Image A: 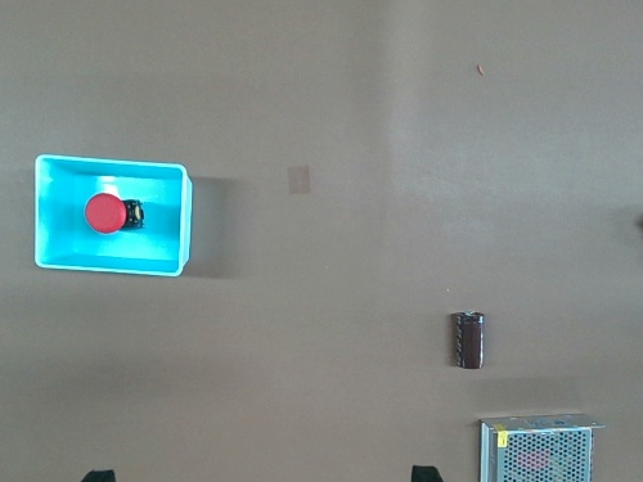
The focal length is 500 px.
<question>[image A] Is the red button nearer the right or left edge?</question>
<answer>Left</answer>
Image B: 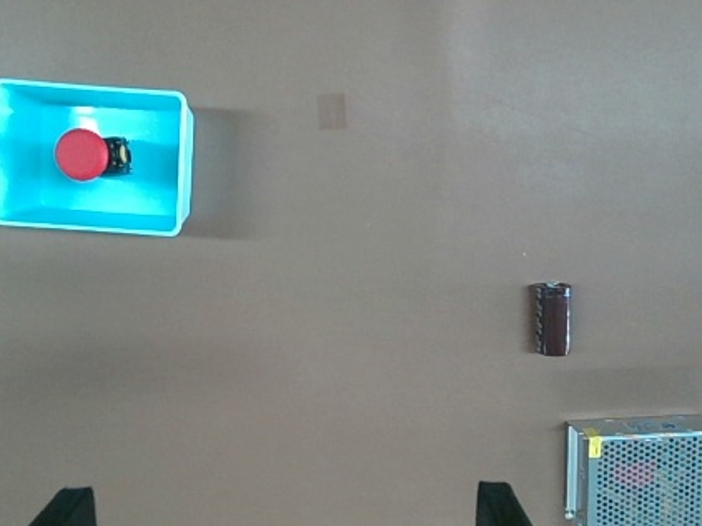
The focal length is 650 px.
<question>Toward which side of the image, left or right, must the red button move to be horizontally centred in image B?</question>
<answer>Right</answer>
